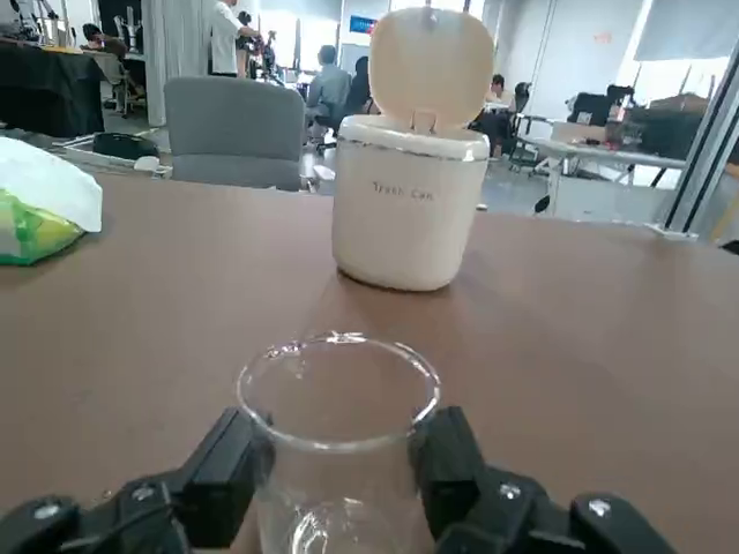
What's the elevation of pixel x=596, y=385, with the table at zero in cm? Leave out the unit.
0.0

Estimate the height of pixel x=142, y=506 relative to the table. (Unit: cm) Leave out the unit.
9.0

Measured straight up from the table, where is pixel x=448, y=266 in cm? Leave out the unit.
2.7

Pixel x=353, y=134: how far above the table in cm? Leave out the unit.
12.9

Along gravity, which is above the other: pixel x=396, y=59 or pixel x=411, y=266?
pixel x=396, y=59

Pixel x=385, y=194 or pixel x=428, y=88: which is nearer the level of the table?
pixel x=385, y=194

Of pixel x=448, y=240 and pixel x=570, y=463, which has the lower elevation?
pixel x=570, y=463

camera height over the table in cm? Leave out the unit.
17.6

